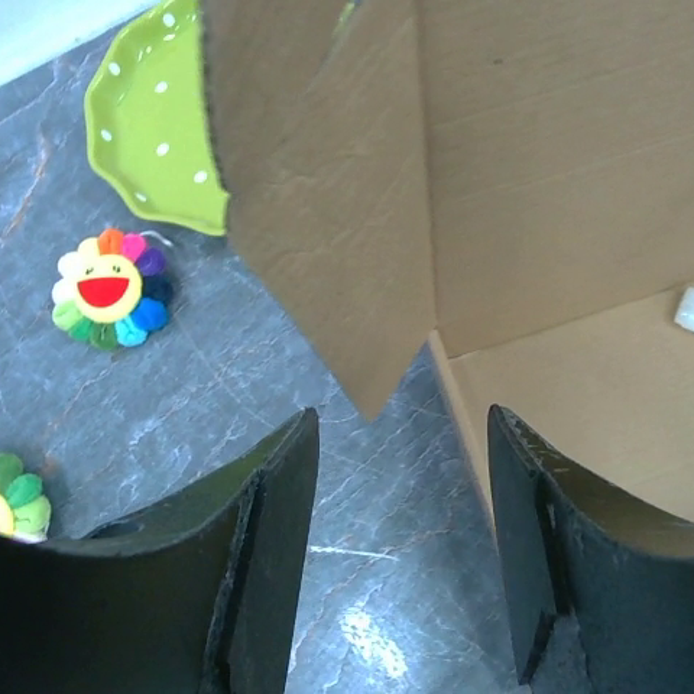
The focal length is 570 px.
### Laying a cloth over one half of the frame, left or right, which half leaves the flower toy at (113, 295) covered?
left

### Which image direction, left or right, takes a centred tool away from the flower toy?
right

